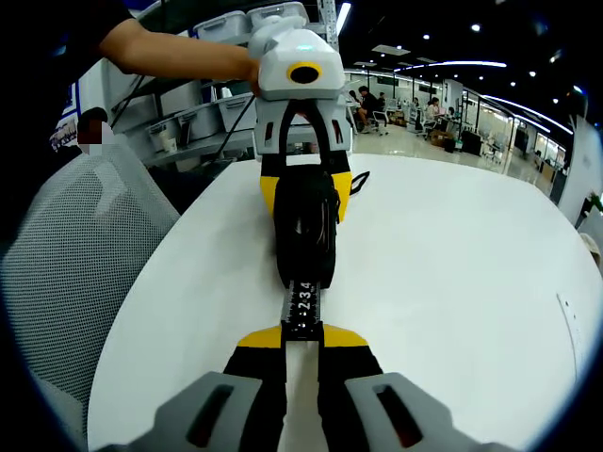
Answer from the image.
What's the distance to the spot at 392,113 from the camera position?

449.0 centimeters

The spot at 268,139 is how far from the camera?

17.0 centimeters

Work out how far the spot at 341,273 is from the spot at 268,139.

14.2 centimeters

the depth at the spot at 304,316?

12.2 centimeters

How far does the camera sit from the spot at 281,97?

15.4 centimeters

